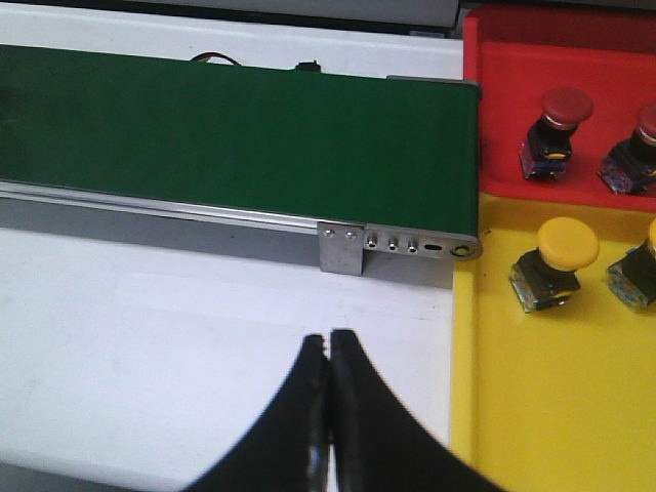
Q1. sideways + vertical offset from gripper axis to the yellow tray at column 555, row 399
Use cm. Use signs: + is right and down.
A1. 15.1, 15.4

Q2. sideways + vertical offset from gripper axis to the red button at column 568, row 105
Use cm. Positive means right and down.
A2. 18.0, -2.7

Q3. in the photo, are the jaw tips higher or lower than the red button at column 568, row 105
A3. lower

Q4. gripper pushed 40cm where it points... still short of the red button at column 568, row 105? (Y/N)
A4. N

